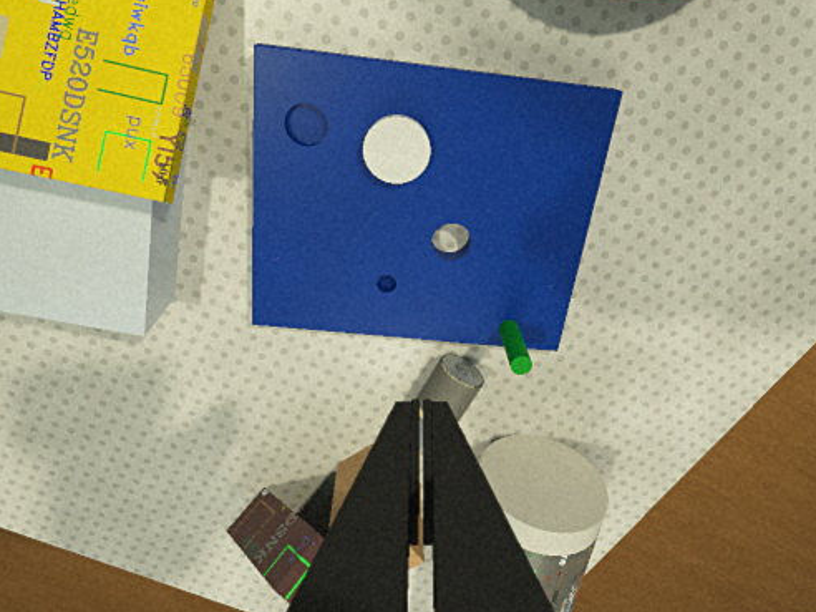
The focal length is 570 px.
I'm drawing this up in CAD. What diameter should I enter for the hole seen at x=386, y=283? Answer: 1.0 cm
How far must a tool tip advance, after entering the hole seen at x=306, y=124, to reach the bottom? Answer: 0.5 cm
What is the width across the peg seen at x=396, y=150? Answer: 2.9 cm
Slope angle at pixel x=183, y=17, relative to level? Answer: 23°
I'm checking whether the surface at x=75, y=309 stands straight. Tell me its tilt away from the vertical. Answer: 90°
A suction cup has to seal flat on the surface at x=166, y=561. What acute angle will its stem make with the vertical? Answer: 0°
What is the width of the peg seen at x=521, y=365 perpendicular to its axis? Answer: 1.0 cm
